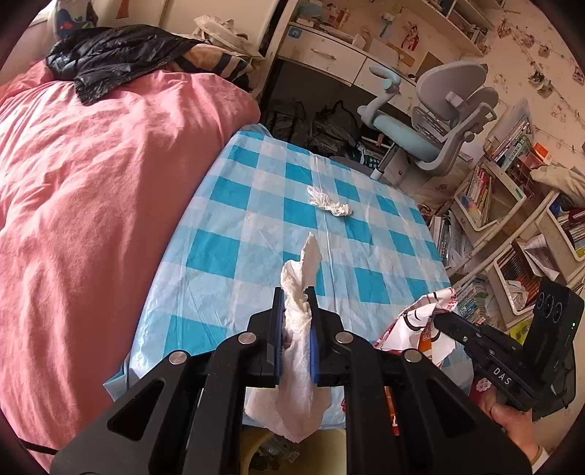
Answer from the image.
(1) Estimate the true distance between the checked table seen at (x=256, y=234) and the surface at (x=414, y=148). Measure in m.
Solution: About 0.680 m
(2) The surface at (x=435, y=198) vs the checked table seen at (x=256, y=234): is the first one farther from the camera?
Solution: Yes
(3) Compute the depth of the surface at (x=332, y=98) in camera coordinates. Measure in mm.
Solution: About 1349 mm
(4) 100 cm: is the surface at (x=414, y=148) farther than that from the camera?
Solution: No
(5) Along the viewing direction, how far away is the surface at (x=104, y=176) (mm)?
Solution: About 180 mm
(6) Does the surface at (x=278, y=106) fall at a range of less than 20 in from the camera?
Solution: No
